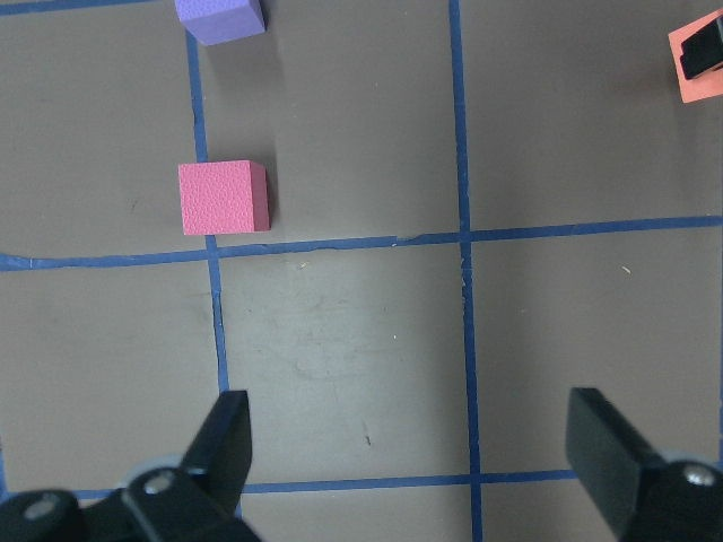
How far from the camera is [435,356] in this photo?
503 mm

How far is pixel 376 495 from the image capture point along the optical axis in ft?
1.706

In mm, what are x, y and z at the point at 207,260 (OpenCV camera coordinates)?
(-155, -8, 500)

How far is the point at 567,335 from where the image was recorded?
1.629 ft

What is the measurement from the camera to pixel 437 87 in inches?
18.76

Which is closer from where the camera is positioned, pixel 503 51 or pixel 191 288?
pixel 503 51

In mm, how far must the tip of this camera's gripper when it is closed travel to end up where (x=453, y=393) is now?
363

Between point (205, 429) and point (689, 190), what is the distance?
0.498 metres

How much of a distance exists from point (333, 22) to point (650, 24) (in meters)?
0.280

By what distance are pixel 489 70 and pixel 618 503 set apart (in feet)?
1.413

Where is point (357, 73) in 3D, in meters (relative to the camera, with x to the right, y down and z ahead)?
(-0.012, -0.177, 0.478)

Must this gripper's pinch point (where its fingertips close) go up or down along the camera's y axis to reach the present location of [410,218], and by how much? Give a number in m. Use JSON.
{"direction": "up", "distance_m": 0.086}

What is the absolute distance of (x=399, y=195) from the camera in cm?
48.8

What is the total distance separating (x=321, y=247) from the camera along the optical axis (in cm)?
49.6

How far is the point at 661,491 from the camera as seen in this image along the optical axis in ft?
0.311

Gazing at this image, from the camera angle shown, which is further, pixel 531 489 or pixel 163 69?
pixel 531 489

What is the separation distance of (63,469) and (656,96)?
669mm

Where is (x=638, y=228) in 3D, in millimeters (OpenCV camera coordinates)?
(246, -37, 484)

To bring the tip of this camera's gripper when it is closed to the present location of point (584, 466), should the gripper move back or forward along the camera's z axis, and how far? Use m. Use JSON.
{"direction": "back", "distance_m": 0.027}

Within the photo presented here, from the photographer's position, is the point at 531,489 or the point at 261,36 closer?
the point at 261,36

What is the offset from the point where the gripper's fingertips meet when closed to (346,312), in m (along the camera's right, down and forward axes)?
(-0.035, 0.002, 0.342)

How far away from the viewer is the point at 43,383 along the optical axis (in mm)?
519

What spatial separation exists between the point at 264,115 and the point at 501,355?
31.3 centimetres

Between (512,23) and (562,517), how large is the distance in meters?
0.469

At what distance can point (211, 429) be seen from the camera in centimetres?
11.9
